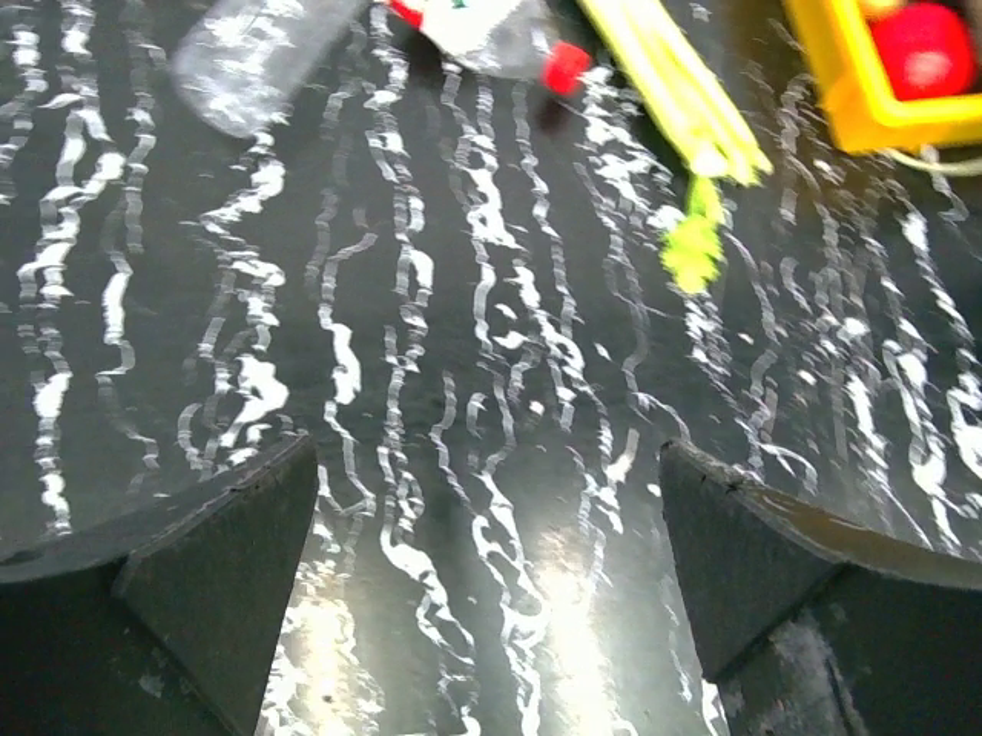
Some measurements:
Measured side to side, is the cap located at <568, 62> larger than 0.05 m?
no
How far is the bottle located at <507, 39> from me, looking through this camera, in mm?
Close to 425 mm.
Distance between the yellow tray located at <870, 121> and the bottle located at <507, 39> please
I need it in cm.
roughly 26.5 cm
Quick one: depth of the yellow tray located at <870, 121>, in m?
About 0.419 m from the camera.
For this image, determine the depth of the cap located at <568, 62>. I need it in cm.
I'd estimate 41.3 cm.
